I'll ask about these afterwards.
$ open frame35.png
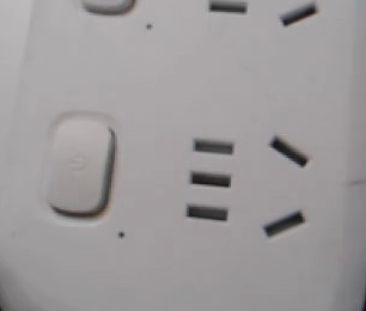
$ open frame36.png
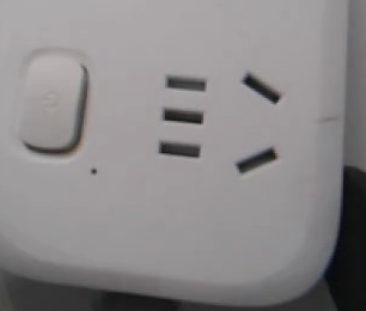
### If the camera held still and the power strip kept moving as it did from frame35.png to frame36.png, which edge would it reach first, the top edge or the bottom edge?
the top edge

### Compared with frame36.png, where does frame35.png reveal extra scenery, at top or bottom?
top

